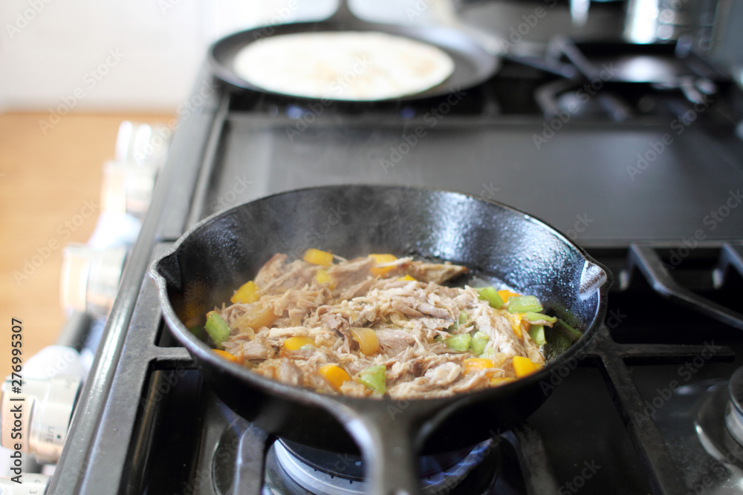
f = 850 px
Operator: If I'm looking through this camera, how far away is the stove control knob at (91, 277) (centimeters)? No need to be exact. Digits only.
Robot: 62
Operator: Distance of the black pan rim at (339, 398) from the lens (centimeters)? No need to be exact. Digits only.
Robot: 40
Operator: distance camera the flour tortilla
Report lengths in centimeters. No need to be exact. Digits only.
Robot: 86
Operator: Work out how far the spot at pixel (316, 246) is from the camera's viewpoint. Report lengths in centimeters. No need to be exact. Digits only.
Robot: 60
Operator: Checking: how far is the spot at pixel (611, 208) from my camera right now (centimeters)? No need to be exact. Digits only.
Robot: 68
